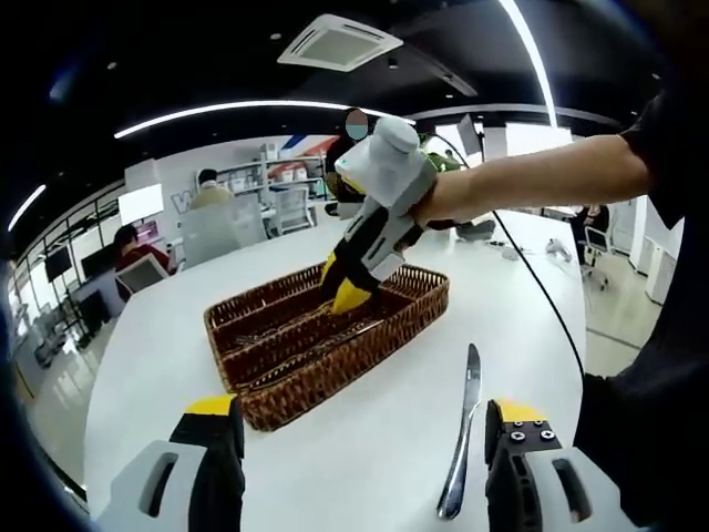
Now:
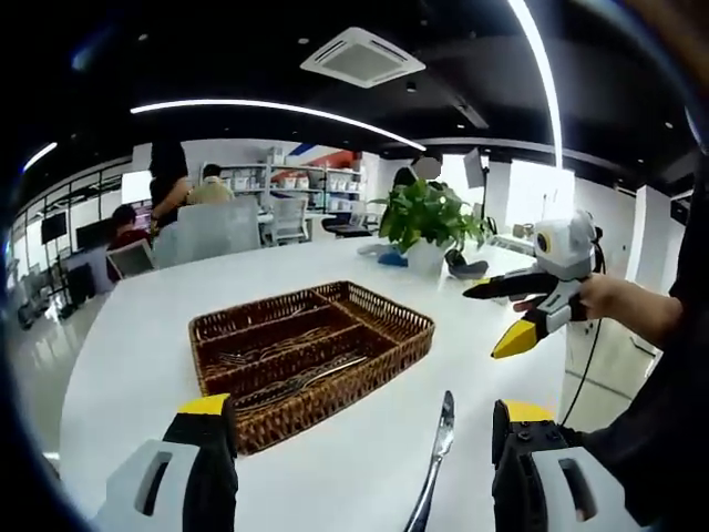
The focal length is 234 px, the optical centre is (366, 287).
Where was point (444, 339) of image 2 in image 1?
[461, 295]
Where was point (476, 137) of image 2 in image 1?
[467, 105]
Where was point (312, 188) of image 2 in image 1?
[311, 178]
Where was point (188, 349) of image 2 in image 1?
[205, 338]
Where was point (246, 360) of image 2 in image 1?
[263, 338]
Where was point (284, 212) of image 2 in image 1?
[286, 204]
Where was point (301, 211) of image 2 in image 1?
[303, 200]
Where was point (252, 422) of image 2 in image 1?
[271, 392]
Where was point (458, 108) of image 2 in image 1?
[443, 78]
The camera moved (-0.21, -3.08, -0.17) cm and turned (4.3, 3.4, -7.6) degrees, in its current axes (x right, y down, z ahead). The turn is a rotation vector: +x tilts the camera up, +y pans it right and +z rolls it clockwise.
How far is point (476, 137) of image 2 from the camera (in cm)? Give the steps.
In image 1: (467, 105)
Lens distortion: too large to triangulate
Depth ≈ 377.4 cm
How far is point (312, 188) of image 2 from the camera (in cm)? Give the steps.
In image 1: (311, 178)
Lens distortion: too large to triangulate
Depth ≈ 418.6 cm
